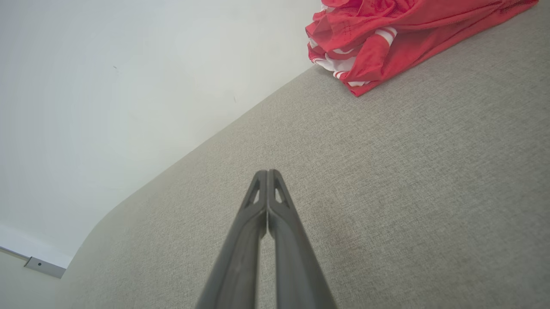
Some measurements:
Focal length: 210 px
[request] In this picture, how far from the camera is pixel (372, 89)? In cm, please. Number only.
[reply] 23.7
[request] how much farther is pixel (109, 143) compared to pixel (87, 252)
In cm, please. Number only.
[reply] 22.7
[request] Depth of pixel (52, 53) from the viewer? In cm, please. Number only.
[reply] 49.2
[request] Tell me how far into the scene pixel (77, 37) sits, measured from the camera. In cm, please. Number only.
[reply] 47.9
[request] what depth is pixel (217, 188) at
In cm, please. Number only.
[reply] 29.2
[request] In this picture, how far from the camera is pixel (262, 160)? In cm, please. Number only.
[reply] 27.3
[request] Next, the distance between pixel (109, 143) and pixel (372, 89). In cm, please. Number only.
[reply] 74.6
